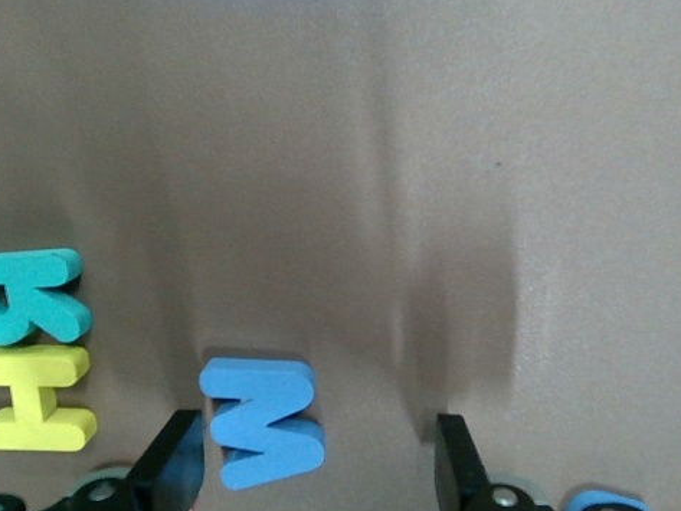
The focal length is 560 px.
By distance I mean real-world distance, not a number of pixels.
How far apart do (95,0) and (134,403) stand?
0.366 ft

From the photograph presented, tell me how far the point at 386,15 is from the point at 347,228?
55 mm

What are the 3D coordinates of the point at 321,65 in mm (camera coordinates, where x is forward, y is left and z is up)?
(141, 5, 48)

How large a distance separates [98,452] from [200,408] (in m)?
0.036

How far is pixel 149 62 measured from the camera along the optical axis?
0.143 meters

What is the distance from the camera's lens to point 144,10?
0.461ft

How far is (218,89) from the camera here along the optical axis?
144 millimetres

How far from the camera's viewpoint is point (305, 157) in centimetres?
14.7

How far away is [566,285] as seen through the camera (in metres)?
0.150

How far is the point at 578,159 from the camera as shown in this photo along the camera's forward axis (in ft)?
0.466

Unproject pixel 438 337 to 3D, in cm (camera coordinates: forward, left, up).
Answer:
(15.6, -2.7, -2.3)

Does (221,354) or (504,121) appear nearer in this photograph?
(504,121)

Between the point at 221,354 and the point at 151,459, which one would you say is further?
the point at 221,354

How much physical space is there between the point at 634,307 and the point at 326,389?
0.089 meters

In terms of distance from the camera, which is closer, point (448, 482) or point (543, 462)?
point (448, 482)

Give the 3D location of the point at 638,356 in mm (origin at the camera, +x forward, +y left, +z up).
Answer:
(153, -83, -28)

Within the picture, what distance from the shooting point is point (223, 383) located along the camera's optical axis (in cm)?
15.7

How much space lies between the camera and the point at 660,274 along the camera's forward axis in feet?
0.484

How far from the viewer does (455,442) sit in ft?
0.456

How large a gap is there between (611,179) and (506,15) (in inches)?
1.97
